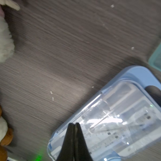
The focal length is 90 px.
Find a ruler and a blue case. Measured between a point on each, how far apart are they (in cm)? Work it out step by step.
Ruler: at (112, 136), depth ≈ 13.4 cm
Blue case: at (122, 115), depth ≈ 12.3 cm
Gap in the image plane ≈ 3.5 cm
Depth gap = 13.4 − 12.3 = 1.1 cm
Straight-line distance = √(gap in the image plane² + depth gap²) = √(3.5² + 1.1²) = 3.7 cm
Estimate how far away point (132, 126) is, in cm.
12.5
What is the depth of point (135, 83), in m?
0.112
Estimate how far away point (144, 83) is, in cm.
11.4
